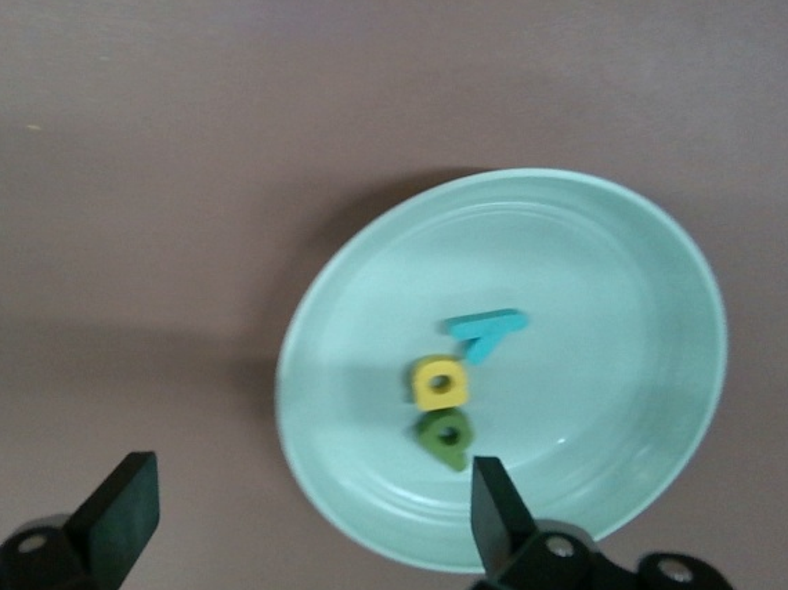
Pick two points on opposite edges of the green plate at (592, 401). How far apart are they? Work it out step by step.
True size ≈ 19.6 cm
Edge pixels: (280, 427), (722, 305)
Size in pixels = sqrt((722 - 280)^2 + (427 - 305)^2) = 459 px
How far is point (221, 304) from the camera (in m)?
0.238
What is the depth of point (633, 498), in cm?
26.0
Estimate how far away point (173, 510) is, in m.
0.270
